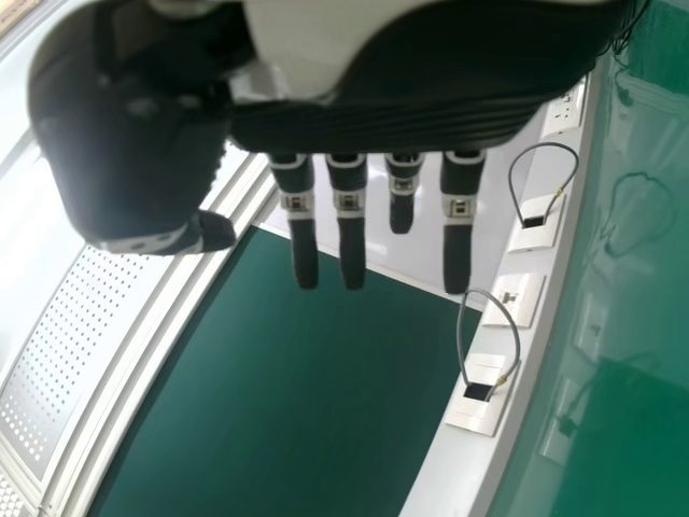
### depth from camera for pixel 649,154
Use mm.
roughly 325 millimeters

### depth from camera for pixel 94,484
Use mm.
roughly 505 millimeters

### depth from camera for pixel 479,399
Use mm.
roughly 506 millimeters

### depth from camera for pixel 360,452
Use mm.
roughly 535 millimeters

